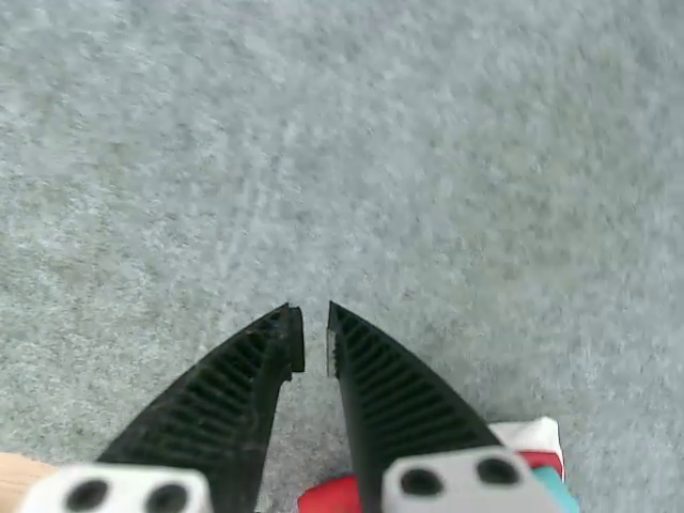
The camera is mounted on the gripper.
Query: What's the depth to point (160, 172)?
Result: 22.8 cm
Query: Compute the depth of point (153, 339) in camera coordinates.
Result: 24.9 cm
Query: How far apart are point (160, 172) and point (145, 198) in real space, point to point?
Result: 1.4 cm
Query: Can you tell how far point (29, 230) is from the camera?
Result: 22.7 cm
